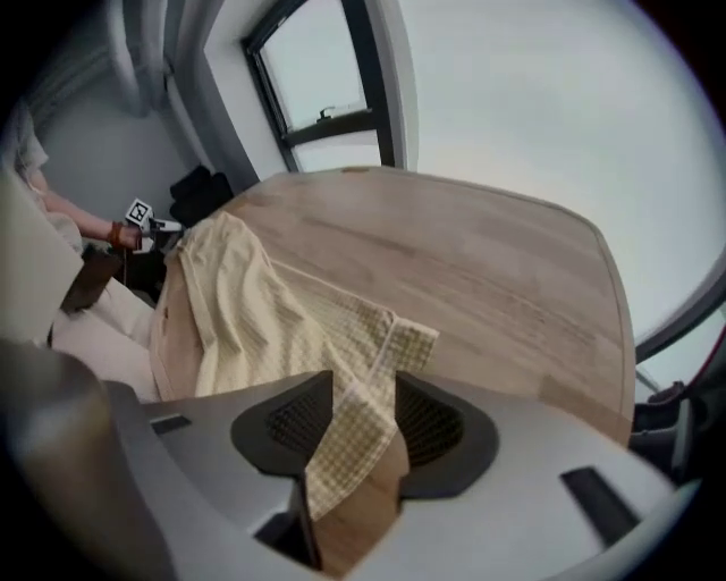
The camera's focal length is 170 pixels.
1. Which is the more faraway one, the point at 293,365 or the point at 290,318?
point at 290,318
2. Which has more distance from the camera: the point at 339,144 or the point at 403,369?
point at 339,144
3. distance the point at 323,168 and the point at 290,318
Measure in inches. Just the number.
49.3
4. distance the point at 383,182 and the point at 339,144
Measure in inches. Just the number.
28.7
